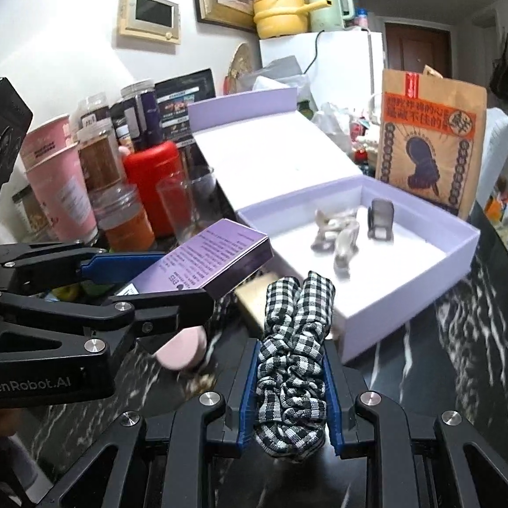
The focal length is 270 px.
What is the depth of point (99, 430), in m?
0.174
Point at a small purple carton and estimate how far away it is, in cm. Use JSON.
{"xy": [225, 253], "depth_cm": 14.2}
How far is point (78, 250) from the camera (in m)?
0.125
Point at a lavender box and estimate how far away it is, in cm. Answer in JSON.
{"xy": [418, 245], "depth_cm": 34.2}
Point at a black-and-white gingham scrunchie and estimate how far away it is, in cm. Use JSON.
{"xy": [289, 428], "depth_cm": 8.6}
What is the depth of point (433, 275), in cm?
23.7
